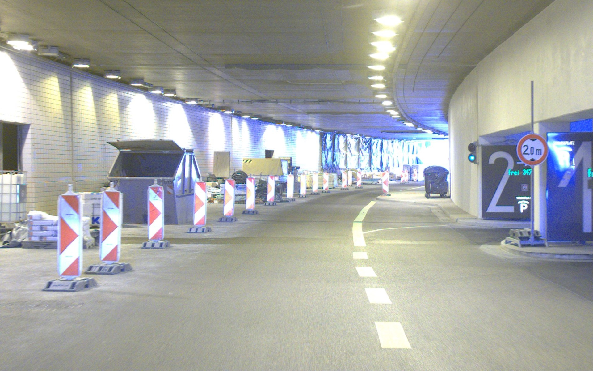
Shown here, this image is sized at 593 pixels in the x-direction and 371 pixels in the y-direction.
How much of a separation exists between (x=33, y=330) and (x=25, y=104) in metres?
17.0

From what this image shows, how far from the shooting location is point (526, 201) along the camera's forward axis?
95.3 feet

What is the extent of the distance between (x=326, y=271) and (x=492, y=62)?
14.0 meters

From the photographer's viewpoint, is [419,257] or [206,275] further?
[419,257]

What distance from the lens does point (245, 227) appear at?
87.0ft

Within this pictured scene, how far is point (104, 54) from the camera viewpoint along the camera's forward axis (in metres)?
28.1

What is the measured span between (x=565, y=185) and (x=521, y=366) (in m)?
11.7

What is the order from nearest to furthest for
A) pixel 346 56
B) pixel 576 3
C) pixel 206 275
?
pixel 206 275, pixel 576 3, pixel 346 56

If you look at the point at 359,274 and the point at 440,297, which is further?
the point at 359,274

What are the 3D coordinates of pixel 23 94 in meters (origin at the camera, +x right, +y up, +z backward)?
(-6.63, 2.12, -25.85)

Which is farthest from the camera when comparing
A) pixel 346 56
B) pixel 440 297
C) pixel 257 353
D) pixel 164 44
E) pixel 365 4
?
pixel 346 56

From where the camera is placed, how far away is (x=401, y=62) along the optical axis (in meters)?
29.3

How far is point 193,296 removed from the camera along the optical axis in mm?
12461

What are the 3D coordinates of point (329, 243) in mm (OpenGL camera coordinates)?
(700, -1239, -21415)

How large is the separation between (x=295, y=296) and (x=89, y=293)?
2486 millimetres

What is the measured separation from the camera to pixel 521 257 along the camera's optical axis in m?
19.0

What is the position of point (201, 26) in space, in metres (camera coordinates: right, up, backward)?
(-1.92, 3.18, -21.79)

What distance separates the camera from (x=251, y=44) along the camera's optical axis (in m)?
25.3

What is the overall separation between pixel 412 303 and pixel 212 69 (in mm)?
20554

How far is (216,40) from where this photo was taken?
80.2 feet

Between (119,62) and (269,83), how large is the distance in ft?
26.4

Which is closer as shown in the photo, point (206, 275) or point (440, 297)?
point (440, 297)

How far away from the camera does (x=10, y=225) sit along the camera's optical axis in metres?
21.9
